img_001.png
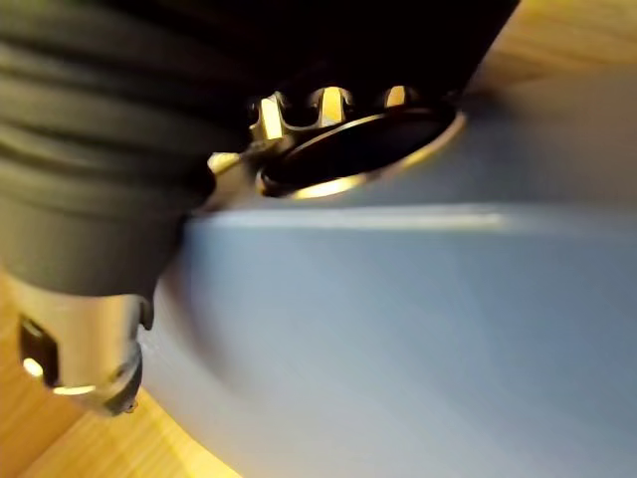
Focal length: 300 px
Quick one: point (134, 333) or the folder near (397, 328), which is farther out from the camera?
point (134, 333)

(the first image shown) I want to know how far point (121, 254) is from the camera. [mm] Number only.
71

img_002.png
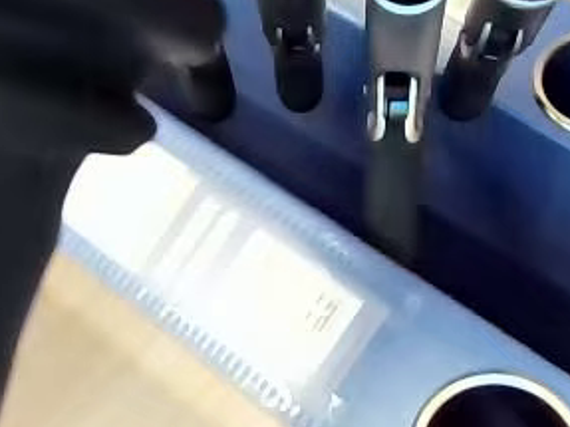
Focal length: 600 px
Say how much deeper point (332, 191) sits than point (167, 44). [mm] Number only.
138

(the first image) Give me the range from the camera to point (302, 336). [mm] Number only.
70

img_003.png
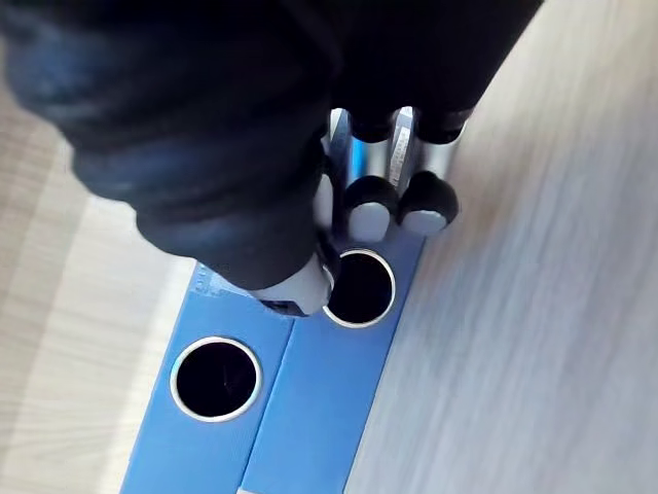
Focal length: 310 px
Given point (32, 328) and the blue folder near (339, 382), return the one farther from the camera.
point (32, 328)

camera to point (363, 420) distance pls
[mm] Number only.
145

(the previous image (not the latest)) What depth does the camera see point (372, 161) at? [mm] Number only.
136

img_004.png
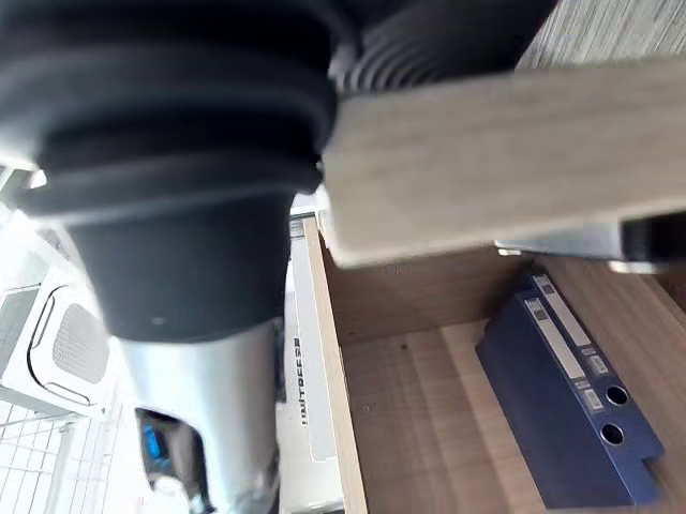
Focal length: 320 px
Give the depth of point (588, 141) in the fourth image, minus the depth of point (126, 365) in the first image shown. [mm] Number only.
-33

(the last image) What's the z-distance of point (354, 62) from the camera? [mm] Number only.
80

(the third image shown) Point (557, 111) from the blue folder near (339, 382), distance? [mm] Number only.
153

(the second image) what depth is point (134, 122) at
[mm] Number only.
63

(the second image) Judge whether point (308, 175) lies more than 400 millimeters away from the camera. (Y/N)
N

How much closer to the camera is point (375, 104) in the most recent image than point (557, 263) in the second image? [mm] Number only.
98

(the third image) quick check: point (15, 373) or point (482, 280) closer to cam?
point (482, 280)

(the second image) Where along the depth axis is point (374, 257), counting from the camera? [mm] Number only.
128

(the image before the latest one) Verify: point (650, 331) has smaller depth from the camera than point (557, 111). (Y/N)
Y

